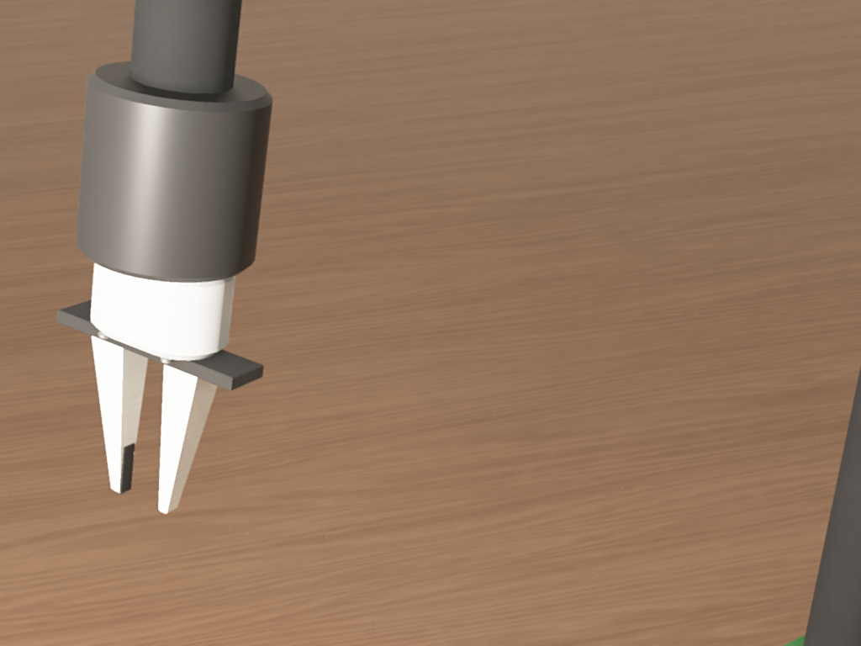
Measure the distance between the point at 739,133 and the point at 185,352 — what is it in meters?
1.362

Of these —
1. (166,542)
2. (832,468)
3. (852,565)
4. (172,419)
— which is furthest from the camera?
(832,468)

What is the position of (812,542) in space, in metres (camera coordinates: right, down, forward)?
(0.280, 0.161, 1.098)

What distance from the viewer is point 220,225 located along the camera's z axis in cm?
59.2

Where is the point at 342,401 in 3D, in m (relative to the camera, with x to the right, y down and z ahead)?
(-0.075, 0.067, 1.288)

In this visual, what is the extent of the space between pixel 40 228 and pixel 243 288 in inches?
11.15

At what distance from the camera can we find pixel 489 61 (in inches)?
83.98

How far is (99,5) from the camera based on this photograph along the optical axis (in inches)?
95.37

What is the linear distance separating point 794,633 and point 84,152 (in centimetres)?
62.6

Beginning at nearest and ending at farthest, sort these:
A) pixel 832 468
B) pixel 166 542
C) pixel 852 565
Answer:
1. pixel 852 565
2. pixel 166 542
3. pixel 832 468

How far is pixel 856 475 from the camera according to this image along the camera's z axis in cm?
71.8

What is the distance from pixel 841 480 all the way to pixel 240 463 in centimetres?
58.9

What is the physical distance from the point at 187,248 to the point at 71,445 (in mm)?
684

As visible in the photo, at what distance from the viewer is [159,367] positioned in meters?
1.346

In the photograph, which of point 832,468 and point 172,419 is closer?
point 172,419

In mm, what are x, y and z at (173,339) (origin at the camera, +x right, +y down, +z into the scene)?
(-105, 7, 611)

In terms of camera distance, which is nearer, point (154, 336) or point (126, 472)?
point (154, 336)

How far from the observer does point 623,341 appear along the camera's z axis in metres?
1.380

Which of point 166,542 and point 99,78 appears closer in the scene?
point 99,78

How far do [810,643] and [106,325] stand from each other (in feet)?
1.301

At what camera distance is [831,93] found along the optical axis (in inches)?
78.43

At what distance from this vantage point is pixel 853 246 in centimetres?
155.9

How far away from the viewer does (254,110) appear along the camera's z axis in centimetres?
58.5
